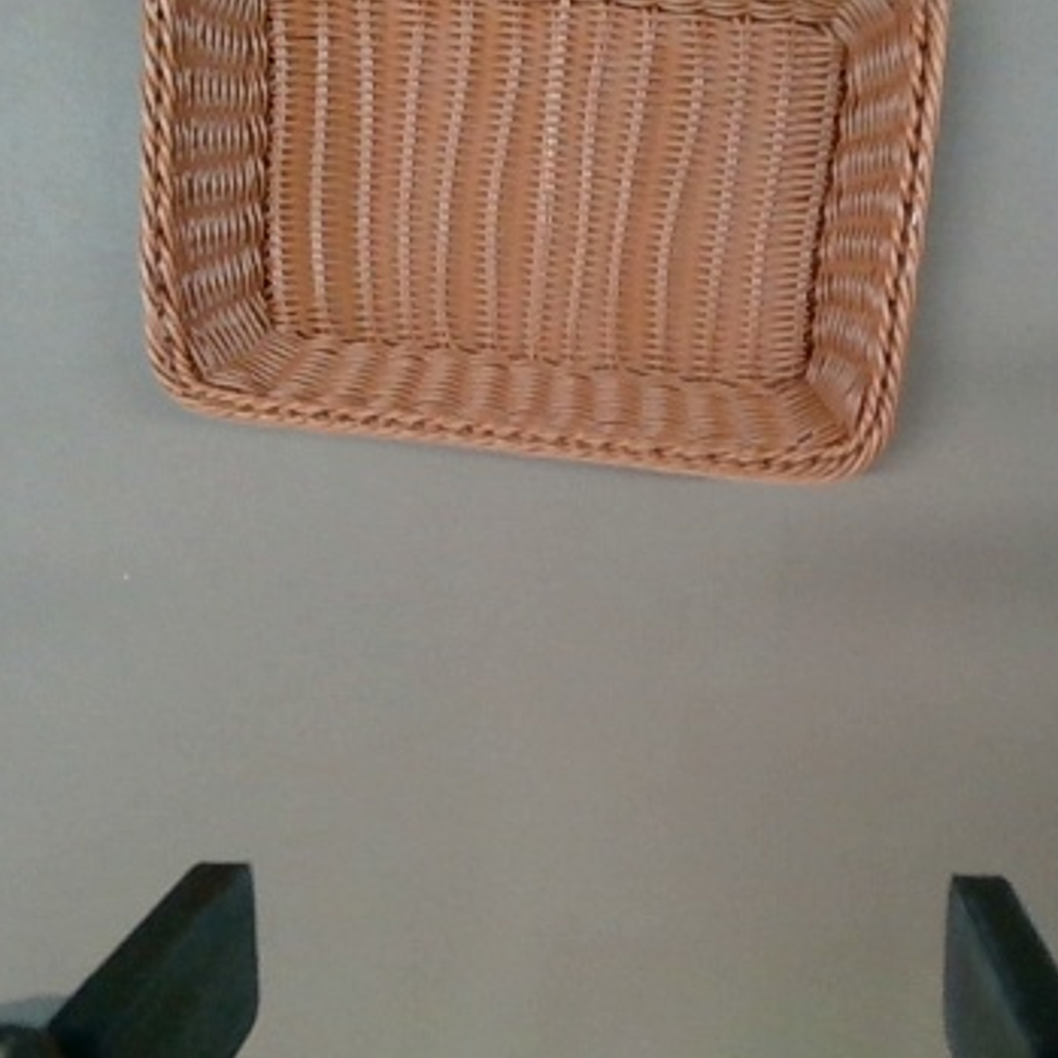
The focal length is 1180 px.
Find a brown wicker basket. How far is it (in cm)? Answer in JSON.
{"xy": [529, 162], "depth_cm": 57.0}
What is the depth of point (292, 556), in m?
0.62
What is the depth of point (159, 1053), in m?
0.12
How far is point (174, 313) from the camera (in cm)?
53.3
